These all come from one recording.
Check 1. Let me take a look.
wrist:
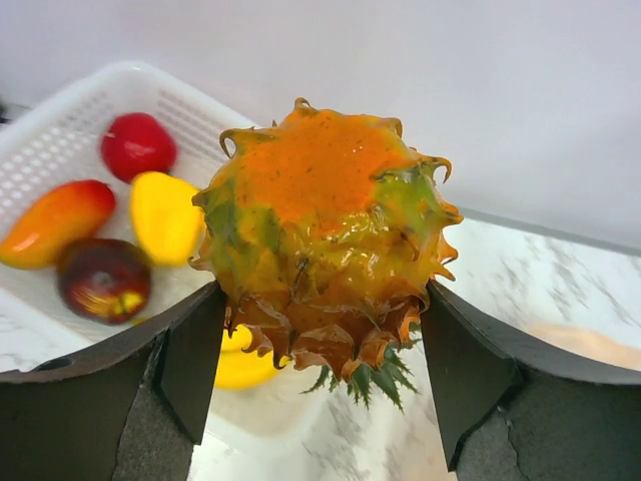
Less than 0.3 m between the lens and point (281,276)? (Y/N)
Y.
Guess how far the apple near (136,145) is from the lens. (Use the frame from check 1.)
The depth is 0.392 m.
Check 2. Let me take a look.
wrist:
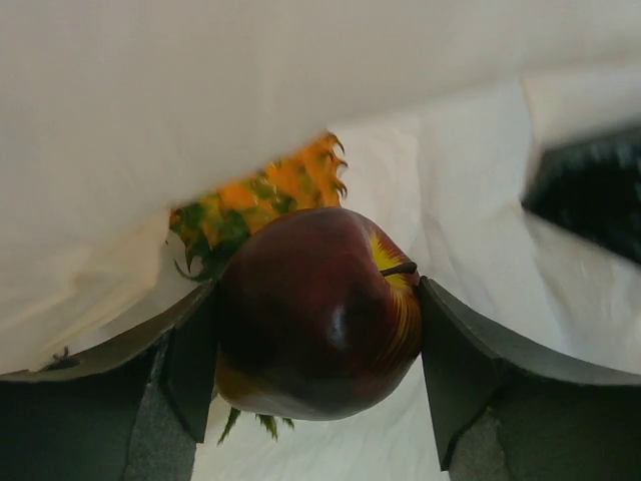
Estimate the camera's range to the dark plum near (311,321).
Its depth is about 0.114 m.
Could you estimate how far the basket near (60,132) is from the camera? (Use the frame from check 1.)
It's 0.375 m away.
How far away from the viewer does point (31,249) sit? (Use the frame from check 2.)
I'd say 0.209 m.
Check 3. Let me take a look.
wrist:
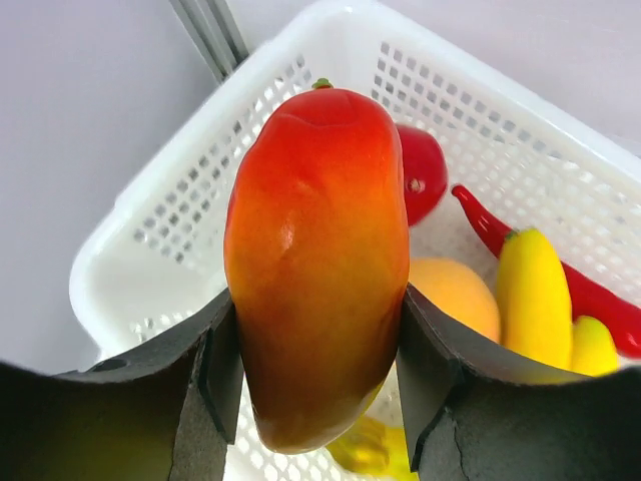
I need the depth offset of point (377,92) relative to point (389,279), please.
The gap is 0.170 m.
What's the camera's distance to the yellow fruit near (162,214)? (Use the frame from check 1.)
Around 0.375 m.
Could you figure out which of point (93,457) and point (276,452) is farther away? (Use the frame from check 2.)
Farther: point (276,452)
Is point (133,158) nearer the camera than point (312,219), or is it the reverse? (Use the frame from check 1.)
Point (312,219) is in front.
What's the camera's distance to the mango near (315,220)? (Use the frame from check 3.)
Approximately 0.102 m.
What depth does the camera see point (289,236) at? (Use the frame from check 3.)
That's 0.102 m.
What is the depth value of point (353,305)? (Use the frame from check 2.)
The camera is 0.115 m from point (353,305).
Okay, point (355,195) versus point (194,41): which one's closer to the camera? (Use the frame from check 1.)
Point (355,195) is closer.
